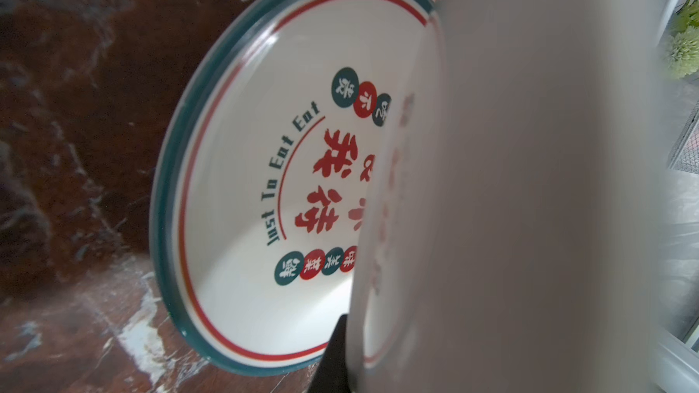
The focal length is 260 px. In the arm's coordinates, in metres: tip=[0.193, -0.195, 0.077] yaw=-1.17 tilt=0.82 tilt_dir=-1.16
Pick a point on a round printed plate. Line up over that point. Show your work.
Round printed plate: at (270, 149)
Where the gripper would land: (278, 248)
Error right in the image ≈ 0.003 m
Error up in the image ≈ 0.049 m
Image right, in the arm's axes = (cos(yaw), sin(yaw)) = (cos(-1.17), sin(-1.17)) = (0.390, -0.921)
Image up, in the arm's axes = (-sin(yaw), cos(yaw)) = (0.921, 0.390)
Move = error right * image right + error up * image up = 0.003 * (0.390, -0.921) + 0.049 * (0.921, 0.390) = (0.046, 0.016) m
Target = tip + move = (0.193, -0.195) + (0.046, 0.016) = (0.239, -0.179) m
Length of the move = sqrt(0.046^2 + 0.016^2) = 0.049 m
Lined up to begin with (within 0.02 m)? 0.049 >= 0.02, so no
